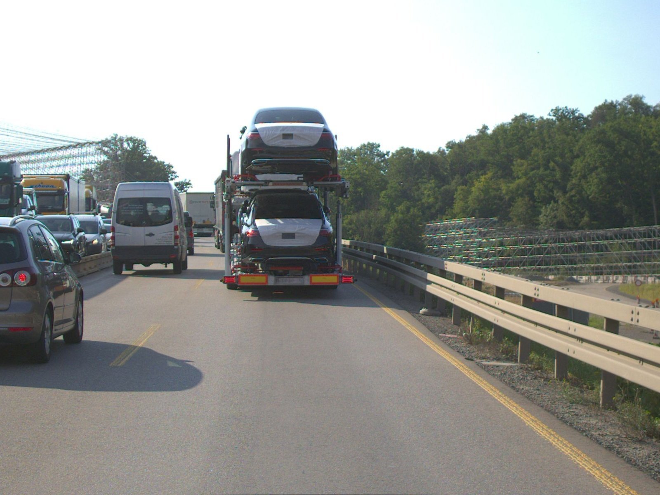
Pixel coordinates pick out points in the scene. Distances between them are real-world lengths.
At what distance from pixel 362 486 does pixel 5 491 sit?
6.80 feet

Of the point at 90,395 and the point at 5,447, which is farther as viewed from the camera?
the point at 90,395

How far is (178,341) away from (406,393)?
18.6 feet

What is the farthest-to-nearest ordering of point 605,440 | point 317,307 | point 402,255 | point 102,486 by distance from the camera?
point 402,255 > point 317,307 > point 605,440 > point 102,486

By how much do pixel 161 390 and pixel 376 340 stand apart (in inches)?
237

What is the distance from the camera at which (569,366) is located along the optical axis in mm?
14516

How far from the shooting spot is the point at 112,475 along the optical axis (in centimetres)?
860

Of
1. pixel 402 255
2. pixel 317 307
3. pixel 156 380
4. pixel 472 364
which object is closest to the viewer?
pixel 156 380

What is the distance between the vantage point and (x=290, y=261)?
88.6 feet

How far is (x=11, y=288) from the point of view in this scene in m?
13.8

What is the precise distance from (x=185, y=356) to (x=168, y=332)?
3.31 metres

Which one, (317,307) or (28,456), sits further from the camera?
(317,307)

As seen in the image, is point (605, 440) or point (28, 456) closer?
point (28, 456)

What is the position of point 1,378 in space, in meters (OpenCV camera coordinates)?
(-3.20, 1.27, 13.76)

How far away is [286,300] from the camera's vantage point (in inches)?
1053

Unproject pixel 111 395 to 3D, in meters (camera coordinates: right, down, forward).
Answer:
(-1.96, 1.32, 12.64)

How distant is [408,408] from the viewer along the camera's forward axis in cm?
1190

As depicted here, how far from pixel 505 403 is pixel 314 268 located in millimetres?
16349

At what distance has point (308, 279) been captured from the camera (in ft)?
87.9

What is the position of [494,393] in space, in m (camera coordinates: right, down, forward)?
(1.52, 1.34, 13.04)

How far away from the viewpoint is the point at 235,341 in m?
18.1

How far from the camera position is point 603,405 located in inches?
496

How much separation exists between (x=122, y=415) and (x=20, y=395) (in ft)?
5.58
